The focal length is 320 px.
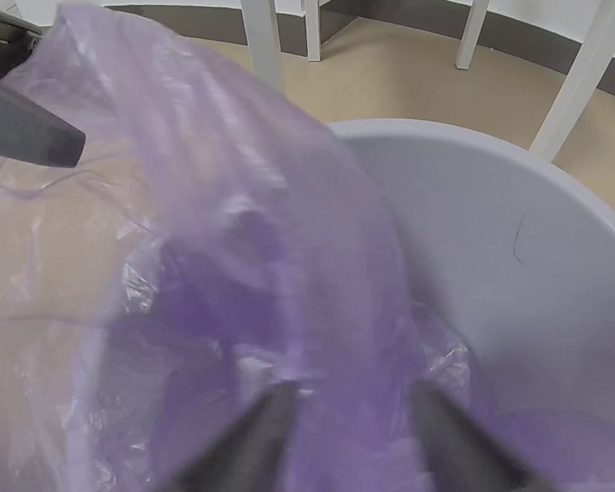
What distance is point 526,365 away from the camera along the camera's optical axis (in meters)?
0.165

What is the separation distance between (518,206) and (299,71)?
589 mm

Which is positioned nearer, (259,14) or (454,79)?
(259,14)

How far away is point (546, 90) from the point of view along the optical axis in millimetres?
522

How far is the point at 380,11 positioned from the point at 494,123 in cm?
48.1

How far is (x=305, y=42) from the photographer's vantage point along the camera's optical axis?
23.39 inches

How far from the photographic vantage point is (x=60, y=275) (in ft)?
1.316

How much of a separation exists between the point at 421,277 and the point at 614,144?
0.601m

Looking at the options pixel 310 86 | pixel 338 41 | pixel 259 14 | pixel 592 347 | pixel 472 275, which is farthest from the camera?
pixel 338 41

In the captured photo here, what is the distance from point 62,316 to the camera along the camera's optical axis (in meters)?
0.367

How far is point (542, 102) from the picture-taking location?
0.500 meters

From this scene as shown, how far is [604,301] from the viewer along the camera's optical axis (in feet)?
0.352

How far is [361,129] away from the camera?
0.444 feet

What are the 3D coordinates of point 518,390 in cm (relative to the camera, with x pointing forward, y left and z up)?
(17.3, -13.6, -9.9)

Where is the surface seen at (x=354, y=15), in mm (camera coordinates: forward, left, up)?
(706, -109, 607)

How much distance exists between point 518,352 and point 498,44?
2.561 feet

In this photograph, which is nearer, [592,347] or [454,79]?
[592,347]

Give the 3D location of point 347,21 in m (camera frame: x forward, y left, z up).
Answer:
(0.696, -0.091, 0.576)

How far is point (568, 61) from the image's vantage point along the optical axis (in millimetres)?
528

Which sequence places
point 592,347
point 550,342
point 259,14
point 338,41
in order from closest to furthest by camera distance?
point 592,347
point 550,342
point 259,14
point 338,41

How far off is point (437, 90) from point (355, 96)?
16.3 cm

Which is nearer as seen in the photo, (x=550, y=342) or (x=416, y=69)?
(x=550, y=342)

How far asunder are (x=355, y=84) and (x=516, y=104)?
1.065 feet
